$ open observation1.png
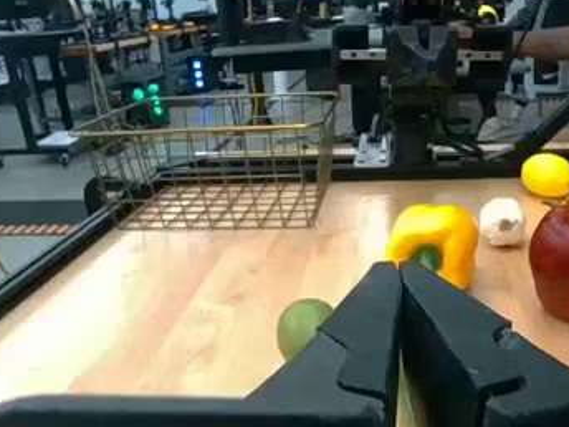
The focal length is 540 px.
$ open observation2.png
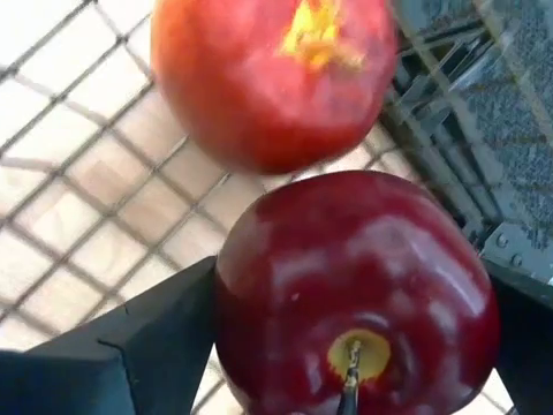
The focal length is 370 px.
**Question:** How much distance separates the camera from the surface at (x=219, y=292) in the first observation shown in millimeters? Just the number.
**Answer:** 498

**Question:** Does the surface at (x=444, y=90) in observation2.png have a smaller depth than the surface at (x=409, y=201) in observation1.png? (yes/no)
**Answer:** Yes.

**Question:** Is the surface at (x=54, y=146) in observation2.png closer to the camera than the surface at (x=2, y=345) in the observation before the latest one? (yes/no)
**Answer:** Yes.

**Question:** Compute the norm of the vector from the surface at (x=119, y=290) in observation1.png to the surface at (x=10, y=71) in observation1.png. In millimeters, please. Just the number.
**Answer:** 4393

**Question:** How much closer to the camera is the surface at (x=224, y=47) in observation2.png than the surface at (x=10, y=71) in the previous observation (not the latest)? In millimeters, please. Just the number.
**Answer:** 4215

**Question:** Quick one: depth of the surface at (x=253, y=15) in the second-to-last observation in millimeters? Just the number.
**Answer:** 1425

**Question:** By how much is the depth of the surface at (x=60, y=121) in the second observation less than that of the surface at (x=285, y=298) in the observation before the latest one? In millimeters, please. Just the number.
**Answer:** 314

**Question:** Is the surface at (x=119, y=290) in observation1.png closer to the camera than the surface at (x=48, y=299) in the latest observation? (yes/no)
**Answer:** No.

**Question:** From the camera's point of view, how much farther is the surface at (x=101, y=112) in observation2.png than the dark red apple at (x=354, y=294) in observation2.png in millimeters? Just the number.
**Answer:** 92

